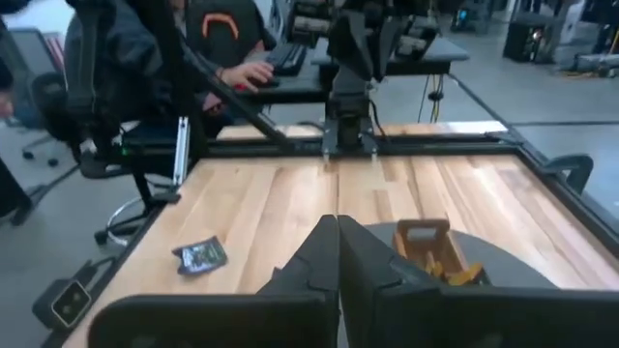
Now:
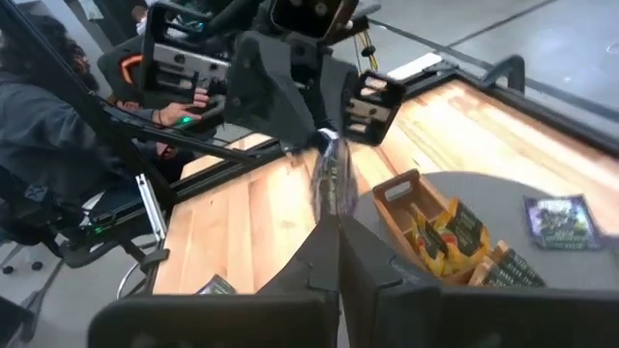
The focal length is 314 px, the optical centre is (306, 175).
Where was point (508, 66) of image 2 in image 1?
[575, 162]
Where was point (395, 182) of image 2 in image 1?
[421, 224]
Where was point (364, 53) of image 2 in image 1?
[431, 96]
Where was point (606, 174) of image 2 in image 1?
out of view
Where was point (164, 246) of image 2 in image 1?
[178, 192]
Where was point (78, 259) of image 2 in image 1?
[94, 171]
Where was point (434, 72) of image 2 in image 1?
[496, 140]
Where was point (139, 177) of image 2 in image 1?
[182, 119]
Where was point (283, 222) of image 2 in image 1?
[297, 217]
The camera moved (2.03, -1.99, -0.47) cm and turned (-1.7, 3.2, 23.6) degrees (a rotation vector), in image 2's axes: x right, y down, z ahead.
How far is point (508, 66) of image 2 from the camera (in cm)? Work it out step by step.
Same point in image 1: (575, 162)
Lens distortion: small
Without the rotation = (575, 162) rotated by (1.7, -3.2, -23.6) degrees = (520, 54)
Disparity in x = 520 - 508 = 12 px
Pixels from centre = 520 - 306 = 214 px
Depth = (focal length · move right - pixels from centre · move ahead) / disparity = (314 · 2.03 - 214 · (-0.47)) / 12 = (637.42 - (-100.58)) / 12 = 738 / 12 = 61.5 cm
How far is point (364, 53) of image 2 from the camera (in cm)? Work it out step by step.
Same point in image 1: (431, 96)
Lens distortion: small
Without the rotation = (431, 96) rotated by (1.7, -3.2, -23.6) degrees = (369, 48)
Disparity in x = 369 - 364 = 5 px, too small to triangulate
Estimated depth ≈ 136.2 cm
